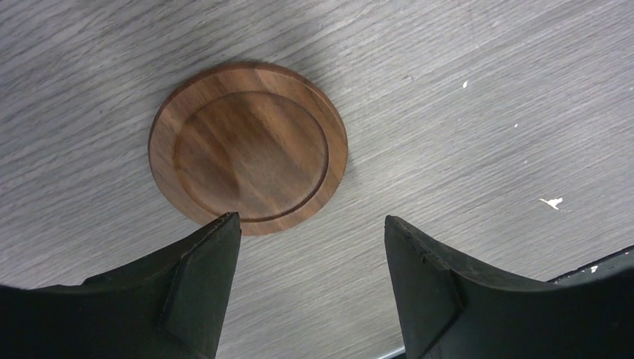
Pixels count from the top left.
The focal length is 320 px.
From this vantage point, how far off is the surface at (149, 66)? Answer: 0.125m
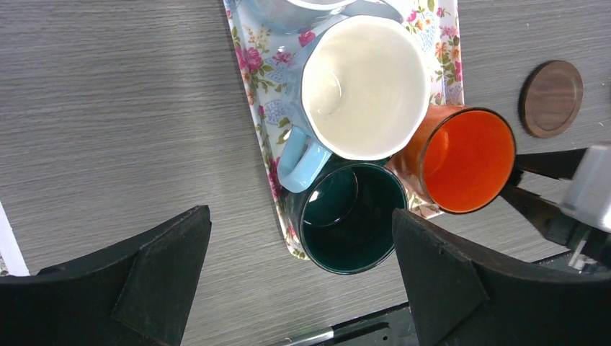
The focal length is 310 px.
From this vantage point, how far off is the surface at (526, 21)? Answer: 0.336m
